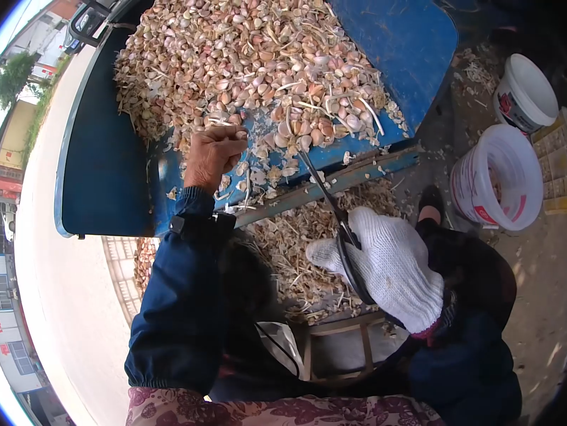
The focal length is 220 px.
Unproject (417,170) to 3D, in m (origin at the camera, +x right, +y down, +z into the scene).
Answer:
(0.456, -0.144, 0.629)

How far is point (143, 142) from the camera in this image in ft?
1.697

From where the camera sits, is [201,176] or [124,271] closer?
[201,176]

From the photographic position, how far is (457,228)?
579 millimetres

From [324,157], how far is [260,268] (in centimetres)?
51.7

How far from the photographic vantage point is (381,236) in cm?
17.7

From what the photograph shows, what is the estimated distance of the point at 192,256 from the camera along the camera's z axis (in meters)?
0.271

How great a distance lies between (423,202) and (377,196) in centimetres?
16.6

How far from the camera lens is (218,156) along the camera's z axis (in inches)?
11.48

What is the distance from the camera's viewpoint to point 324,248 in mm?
184

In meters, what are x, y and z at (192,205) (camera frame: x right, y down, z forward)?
(-0.121, -0.010, 0.273)

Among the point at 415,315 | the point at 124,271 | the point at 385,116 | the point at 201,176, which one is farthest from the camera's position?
the point at 124,271

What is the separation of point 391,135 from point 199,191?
12.72 inches

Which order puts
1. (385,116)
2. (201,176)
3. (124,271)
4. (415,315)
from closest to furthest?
(415,315) → (201,176) → (385,116) → (124,271)

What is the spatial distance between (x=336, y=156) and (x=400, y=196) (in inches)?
16.84

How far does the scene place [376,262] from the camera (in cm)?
17.1

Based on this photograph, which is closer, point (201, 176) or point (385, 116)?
point (201, 176)

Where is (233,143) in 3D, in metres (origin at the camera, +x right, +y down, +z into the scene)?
(-0.074, -0.105, 0.312)

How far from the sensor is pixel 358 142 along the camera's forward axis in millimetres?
348

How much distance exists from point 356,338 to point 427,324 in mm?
655

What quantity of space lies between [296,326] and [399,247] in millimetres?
632

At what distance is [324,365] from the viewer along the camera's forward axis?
0.682 m
